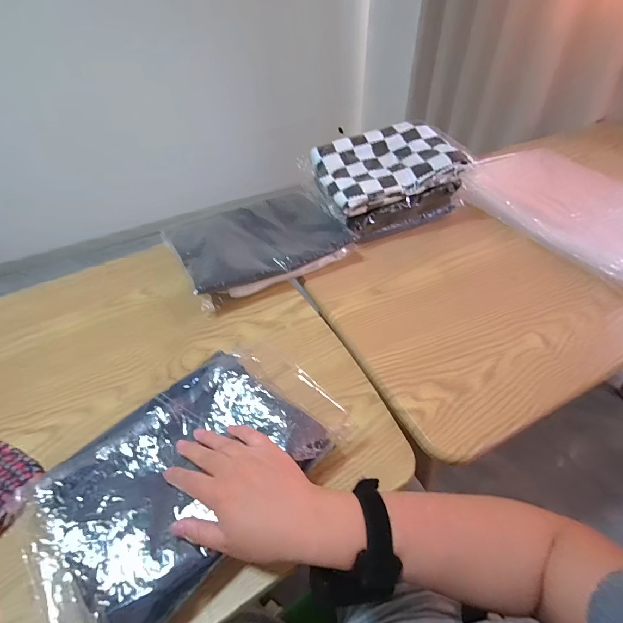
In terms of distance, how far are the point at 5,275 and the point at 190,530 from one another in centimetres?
238.5

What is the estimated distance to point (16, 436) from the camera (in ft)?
1.384

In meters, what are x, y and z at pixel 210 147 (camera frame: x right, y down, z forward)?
(-0.693, -1.129, 2.423)

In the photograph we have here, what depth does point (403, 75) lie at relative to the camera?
197.1cm

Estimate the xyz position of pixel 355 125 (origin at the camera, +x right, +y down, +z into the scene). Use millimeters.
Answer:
(286, -1218, 2307)

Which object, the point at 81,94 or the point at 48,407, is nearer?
the point at 48,407

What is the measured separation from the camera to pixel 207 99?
2226mm

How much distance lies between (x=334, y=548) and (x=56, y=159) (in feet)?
8.567

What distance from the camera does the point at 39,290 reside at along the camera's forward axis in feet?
1.967

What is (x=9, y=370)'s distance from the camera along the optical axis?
1.641ft

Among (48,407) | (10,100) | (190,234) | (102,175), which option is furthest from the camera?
(102,175)

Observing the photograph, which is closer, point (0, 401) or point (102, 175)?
point (0, 401)

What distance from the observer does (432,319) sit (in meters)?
0.552

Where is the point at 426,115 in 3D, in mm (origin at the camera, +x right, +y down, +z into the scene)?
(507, -864, 1545)

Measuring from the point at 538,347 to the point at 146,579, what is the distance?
0.517m

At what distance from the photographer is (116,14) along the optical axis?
1.933 meters

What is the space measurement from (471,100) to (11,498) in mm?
1715

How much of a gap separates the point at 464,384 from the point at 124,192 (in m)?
2.505

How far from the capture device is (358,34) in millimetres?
1954

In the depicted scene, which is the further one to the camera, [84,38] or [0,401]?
[84,38]

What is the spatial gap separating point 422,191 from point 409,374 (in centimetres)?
33.3

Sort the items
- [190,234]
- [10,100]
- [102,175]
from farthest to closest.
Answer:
[102,175] → [10,100] → [190,234]

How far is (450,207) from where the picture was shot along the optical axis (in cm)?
70.5
